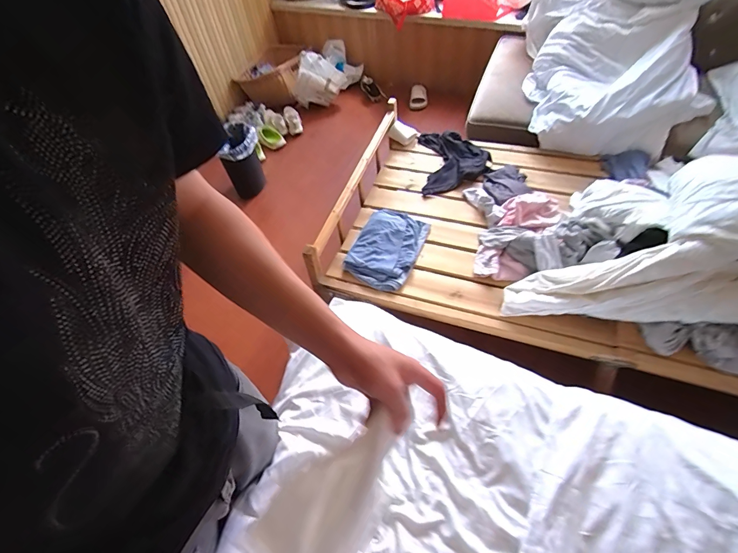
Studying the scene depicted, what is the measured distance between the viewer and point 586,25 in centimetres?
185.8

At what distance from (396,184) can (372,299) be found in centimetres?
61.8

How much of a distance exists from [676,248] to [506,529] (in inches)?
36.60

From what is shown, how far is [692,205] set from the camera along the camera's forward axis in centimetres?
118.6

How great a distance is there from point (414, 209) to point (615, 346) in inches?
35.04

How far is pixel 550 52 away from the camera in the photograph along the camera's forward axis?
1.935 metres

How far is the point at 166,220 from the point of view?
0.275 m

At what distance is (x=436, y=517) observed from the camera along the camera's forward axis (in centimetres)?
76.0

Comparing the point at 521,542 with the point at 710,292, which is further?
the point at 710,292

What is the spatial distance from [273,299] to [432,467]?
23.28 inches

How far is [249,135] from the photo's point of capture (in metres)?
2.078

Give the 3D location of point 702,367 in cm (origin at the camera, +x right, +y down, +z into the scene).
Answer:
(96.2, 26.4, 110.3)

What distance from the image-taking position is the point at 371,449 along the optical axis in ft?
1.376

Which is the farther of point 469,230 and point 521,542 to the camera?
point 469,230

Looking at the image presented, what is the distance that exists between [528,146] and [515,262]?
2.527ft

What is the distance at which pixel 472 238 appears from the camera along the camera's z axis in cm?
145.6

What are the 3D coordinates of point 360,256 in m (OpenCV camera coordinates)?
(-0.030, -0.071, 1.379)

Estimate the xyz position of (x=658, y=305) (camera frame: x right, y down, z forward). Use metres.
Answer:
(0.854, 0.087, 1.126)

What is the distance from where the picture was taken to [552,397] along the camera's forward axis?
875 mm

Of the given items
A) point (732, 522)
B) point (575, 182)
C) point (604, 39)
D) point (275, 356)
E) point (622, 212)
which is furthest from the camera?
point (604, 39)

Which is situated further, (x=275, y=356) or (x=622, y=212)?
(x=622, y=212)

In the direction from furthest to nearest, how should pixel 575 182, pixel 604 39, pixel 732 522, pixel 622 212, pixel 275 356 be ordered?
pixel 604 39 > pixel 575 182 > pixel 622 212 > pixel 275 356 > pixel 732 522

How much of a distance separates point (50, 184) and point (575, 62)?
2.193 m
